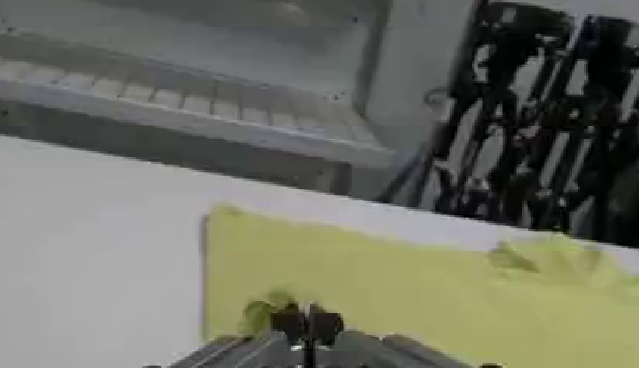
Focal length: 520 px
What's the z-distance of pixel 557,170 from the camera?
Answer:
About 128.5 cm from the camera.
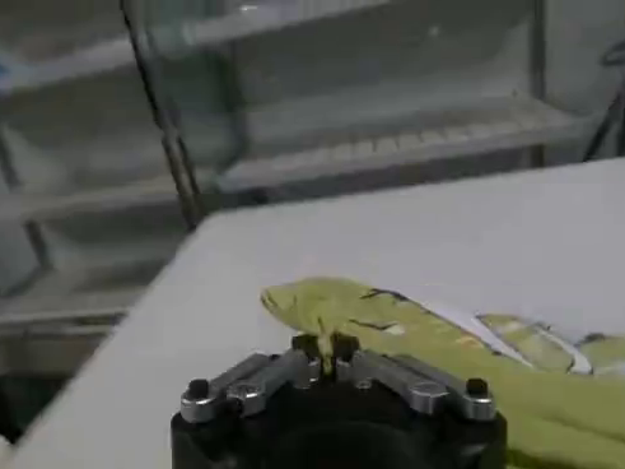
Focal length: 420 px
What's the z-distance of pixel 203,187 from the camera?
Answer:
About 105.6 cm from the camera.
